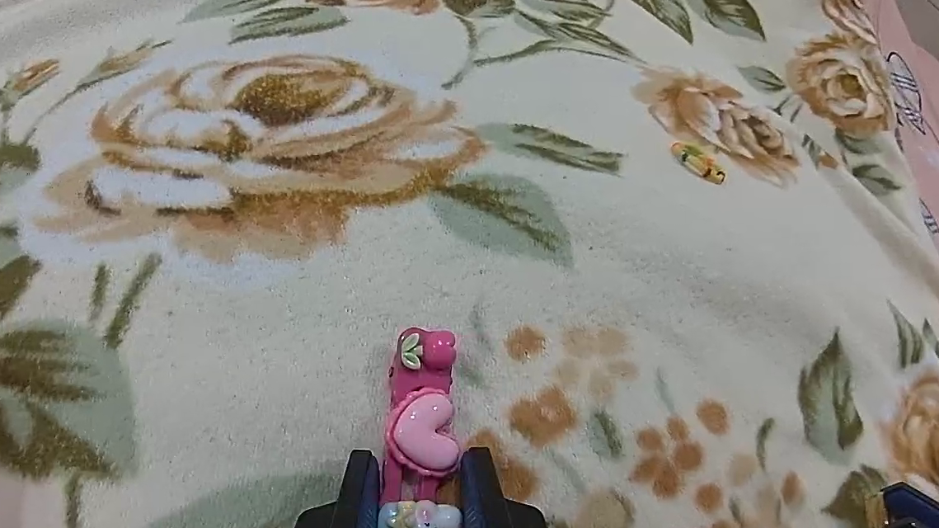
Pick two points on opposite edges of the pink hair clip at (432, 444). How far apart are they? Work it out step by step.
True size ≈ 1.8 cm
Edge pixels: (385, 441), (460, 447)
Size in the image = √((460 - 385)² + (447 - 441)²) = 75 px
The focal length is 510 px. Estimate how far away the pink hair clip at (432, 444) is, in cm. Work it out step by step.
Depth = focal length · true size / size in the image = 510 · 1.8 / 75 = 12.2 cm
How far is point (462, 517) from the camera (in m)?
0.118
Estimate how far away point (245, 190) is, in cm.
15.6
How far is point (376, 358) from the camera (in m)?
0.138
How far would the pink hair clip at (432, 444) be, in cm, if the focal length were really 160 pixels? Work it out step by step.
Depth = focal length · true size / size in the image = 160 · 1.8 / 75 = 3.8 cm
